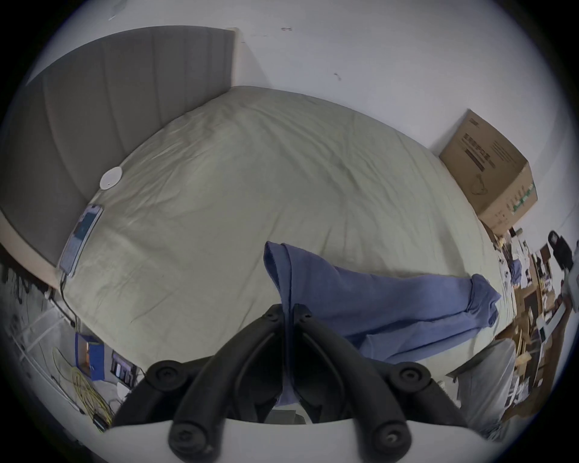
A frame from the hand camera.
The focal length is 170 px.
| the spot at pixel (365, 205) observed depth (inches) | 12.9 |
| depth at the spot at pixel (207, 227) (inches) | 9.1 |
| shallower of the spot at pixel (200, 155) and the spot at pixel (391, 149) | spot at pixel (200, 155) |
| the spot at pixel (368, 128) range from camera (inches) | 25.1 |
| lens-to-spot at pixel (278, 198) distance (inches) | 11.3 |
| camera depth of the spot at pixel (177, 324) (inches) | 6.1 |
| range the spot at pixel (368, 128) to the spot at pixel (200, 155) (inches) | 27.9 |
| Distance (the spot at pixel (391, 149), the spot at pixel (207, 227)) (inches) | 27.4 |
